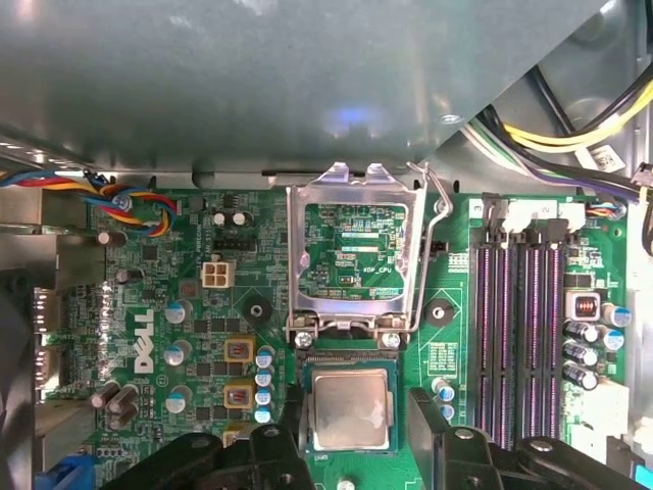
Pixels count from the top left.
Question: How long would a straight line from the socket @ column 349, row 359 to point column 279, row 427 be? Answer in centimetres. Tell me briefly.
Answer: Roughly 5.3 cm.

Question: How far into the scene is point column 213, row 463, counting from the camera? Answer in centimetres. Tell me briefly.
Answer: I'd estimate 9.7 cm.

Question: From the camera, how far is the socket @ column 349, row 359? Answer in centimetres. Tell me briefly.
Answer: I'd say 16.3 cm.

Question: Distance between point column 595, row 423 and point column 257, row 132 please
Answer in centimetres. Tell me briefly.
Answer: I get 17.1 cm.

